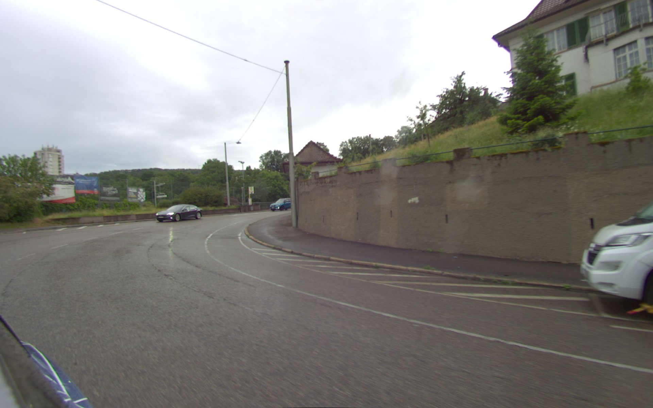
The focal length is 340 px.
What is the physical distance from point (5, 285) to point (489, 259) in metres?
12.4

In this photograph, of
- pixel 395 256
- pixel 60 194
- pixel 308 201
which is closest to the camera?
pixel 395 256

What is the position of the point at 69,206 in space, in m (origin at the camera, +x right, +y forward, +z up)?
(-27.80, 37.42, -0.44)

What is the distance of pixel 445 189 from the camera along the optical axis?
1140 centimetres

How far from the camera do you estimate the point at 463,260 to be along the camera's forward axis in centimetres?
1031

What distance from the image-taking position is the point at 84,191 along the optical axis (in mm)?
39460

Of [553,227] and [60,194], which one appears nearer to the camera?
[553,227]

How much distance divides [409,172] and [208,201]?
1409 inches

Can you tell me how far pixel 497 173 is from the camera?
10278 millimetres

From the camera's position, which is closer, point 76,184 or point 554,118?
point 554,118

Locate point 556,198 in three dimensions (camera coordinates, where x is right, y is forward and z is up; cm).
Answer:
(642, 925, 12)

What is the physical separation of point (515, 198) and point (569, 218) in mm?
1368

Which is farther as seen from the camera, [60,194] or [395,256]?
[60,194]

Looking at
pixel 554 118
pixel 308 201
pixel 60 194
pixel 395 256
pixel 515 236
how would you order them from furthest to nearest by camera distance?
pixel 60 194, pixel 308 201, pixel 554 118, pixel 395 256, pixel 515 236

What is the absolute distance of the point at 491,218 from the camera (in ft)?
33.8

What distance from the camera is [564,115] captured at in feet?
43.9

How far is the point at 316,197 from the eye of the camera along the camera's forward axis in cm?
1808

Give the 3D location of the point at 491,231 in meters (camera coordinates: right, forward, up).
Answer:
(5.15, 10.27, -0.83)

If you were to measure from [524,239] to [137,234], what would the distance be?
2299 centimetres

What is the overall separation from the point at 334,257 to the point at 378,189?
3370 mm

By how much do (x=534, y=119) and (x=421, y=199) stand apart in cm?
587

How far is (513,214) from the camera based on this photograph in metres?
9.89

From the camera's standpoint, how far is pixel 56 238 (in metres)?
20.3
